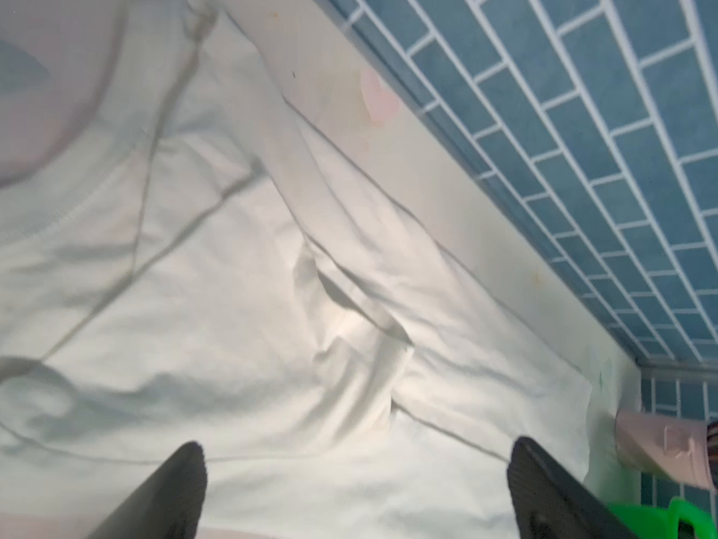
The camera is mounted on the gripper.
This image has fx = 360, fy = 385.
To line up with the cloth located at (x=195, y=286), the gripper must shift left.
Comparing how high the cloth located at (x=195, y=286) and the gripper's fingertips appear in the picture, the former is higher.
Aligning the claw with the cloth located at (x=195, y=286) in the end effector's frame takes 9.9 centimetres to the left and 3.6 centimetres down.
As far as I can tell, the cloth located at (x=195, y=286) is 22.9 centimetres from the camera.
